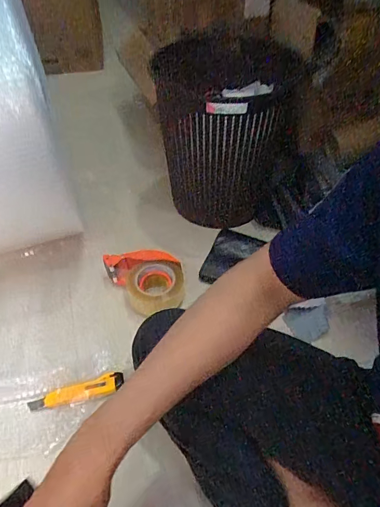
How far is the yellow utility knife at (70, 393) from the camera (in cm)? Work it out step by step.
Edge pixels: (29, 409), (124, 379)
True size parallel to the image plane ≈ 18.1 cm
Apparent size = sqrt((124 - 29)^2 + (409 - 379)^2) = 100 px
Focal length ≈ 390 px
Distance from the camera = focal length * true size / apparent size = 390 * 18.1 / 100 = 70.6 cm
